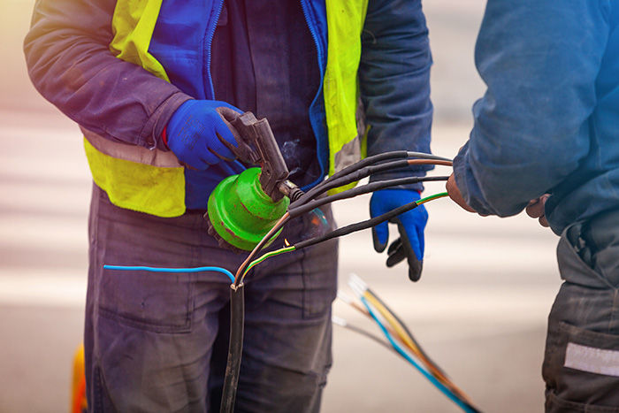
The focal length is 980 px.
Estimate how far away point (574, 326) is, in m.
1.470
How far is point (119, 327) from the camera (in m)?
1.787
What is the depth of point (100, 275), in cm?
181.7
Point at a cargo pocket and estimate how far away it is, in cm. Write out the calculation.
Location: (148, 300)
Opposite edges: (99, 294), (193, 306)
Span in pixels = sqrt((193 - 99)^2 + (306 - 294)^2) = 95 px
Real span ≈ 17.1 cm
Distance from the camera = focal length * real span / span in pixels = 980 * 17.1 / 95 = 176.4 cm
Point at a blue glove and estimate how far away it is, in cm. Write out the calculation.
Location: (404, 228)
Opposite edges: (390, 189), (414, 280)
Span in pixels = sqrt((414 - 390)^2 + (280 - 189)^2) = 94 px
Real span ≈ 18.2 cm
Distance from the camera = focal length * real span / span in pixels = 980 * 18.2 / 94 = 189.7 cm
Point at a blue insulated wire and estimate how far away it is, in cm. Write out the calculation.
Location: (172, 270)
Opposite edges: (103, 266), (232, 273)
Span in pixels = sqrt((232 - 103)^2 + (273 - 266)^2) = 129 px
Real span ≈ 22.7 cm
Distance from the camera = focal length * real span / span in pixels = 980 * 22.7 / 129 = 172.4 cm
